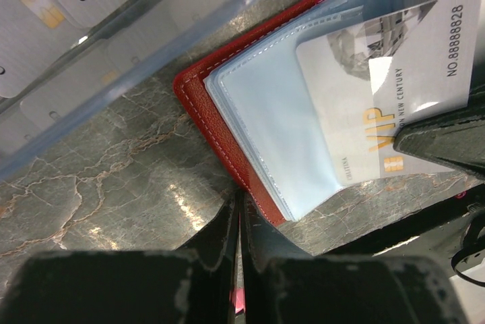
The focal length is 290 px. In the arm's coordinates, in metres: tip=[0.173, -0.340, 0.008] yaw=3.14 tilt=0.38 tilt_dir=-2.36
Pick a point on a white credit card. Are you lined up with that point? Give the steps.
White credit card: pixel (388, 67)
Where the gripper would land: (238, 197)
Error right in the image ≈ 0.051 m
Error up in the image ≈ 0.068 m
Image right, in the arm's axes = (cos(yaw), sin(yaw)) = (cos(3.14), sin(3.14)) = (-1.000, 0.002)
Image up, in the arm's axes = (-sin(yaw), cos(yaw)) = (-0.002, -1.000)
Move = error right * image right + error up * image up = 0.051 * (-1.000, 0.002) + 0.068 * (-0.002, -1.000) = (-0.051, -0.068) m
Goal = tip + move = (0.173, -0.340) + (-0.051, -0.068) = (0.122, -0.408) m
Distance to move = sqrt((-0.051)^2 + (-0.068)^2) = 0.085 m
Lined up (within 0.02 m)? 0.085 >= 0.02, so no
